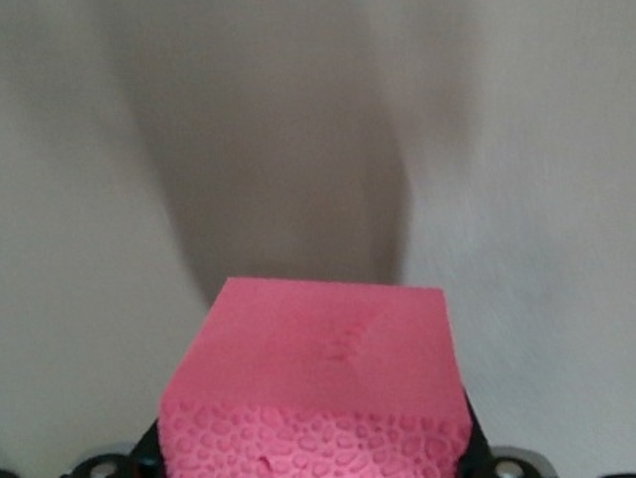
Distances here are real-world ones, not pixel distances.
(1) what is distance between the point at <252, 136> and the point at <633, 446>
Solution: 0.182 m
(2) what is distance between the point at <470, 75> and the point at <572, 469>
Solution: 0.158 m
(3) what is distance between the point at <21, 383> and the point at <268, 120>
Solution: 0.134 m
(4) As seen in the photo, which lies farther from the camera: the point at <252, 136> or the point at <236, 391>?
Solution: the point at <252, 136>
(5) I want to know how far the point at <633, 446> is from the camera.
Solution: 0.233 m
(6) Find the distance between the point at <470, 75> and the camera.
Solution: 0.179 m
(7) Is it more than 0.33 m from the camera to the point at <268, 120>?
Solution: no
